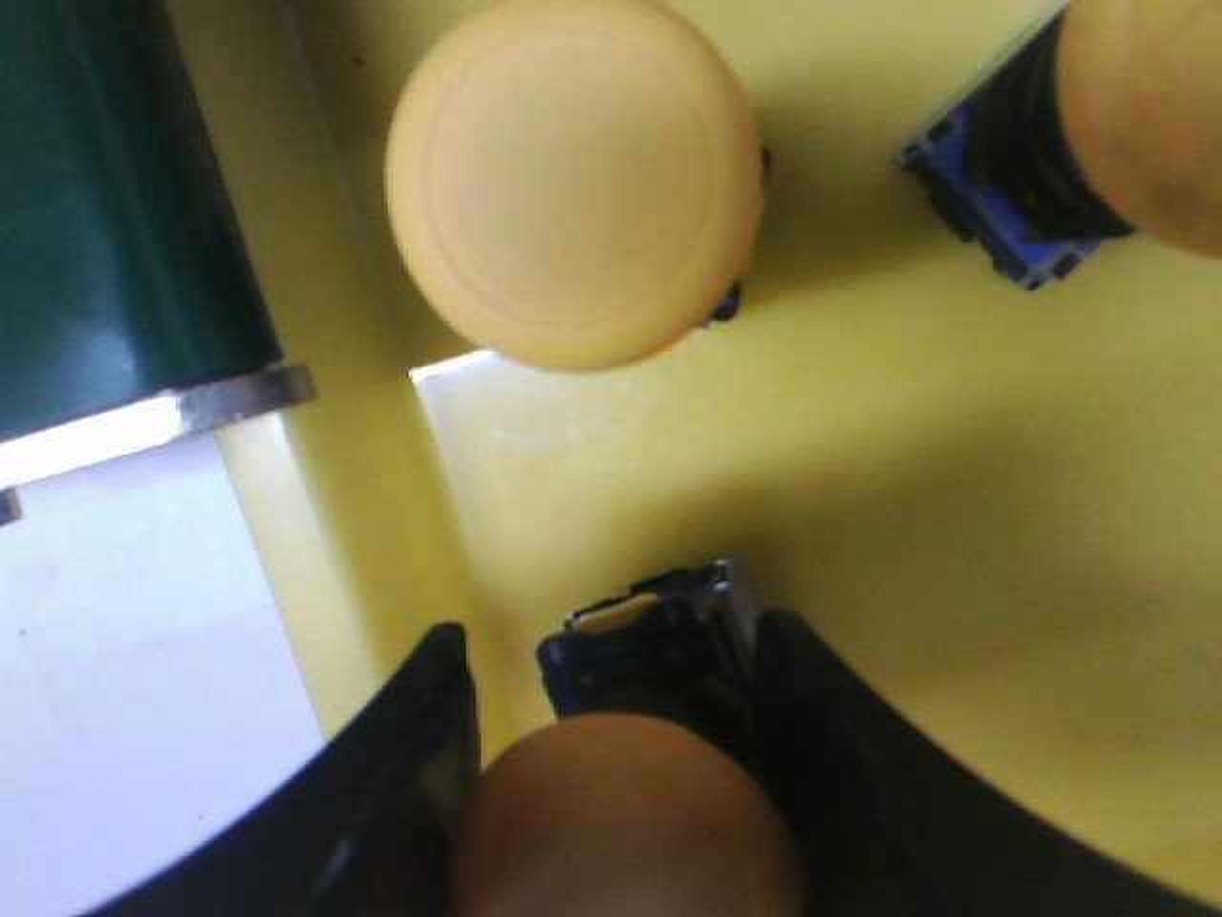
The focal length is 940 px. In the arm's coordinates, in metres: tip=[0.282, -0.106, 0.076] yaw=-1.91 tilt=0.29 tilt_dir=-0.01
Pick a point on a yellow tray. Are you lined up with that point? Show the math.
Yellow tray: at (951, 463)
Spot straight below the gripper: (628, 694)
Error right in the picture ≈ 0.054 m
Error up in the picture ≈ 0.021 m
Picture right, in the arm's axes = (cos(yaw), sin(yaw)) = (cos(-1.91), sin(-1.91)) = (-0.333, -0.943)
Picture up, in the arm's axes = (-sin(yaw), cos(yaw)) = (0.943, -0.333)
Move = error right × picture right + error up × picture up = 0.054 × (-0.333, -0.943) + 0.021 × (0.943, -0.333) = (0.002, -0.058) m
New position = tip + move = (0.282, -0.106) + (0.002, -0.058) = (0.284, -0.164) m
Length of the move = √(0.002² + (-0.058)²) = 0.058 m
Lined up (within 0.02 m)? 0.058 ≥ 0.02, so no
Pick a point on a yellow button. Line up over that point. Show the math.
Yellow button: at (575, 186)
Spot straight below the gripper: (628, 694)
Error right in the picture ≈ -0.003 m
Error up in the picture ≈ 0.059 m
Picture right, in the arm's axes = (cos(yaw), sin(yaw)) = (cos(-1.91), sin(-1.91)) = (-0.333, -0.943)
Picture up, in the arm's axes = (-sin(yaw), cos(yaw)) = (0.943, -0.333)
Move = error right × picture right + error up × picture up = -0.003 × (-0.333, -0.943) + 0.059 × (0.943, -0.333) = (0.057, -0.017) m
New position = tip + move = (0.282, -0.106) + (0.057, -0.017) = (0.339, -0.123) m
Length of the move = √(0.057² + (-0.017)²) = 0.059 m
Lined up already (within 0.02 m)? 0.059 ≥ 0.02, so no
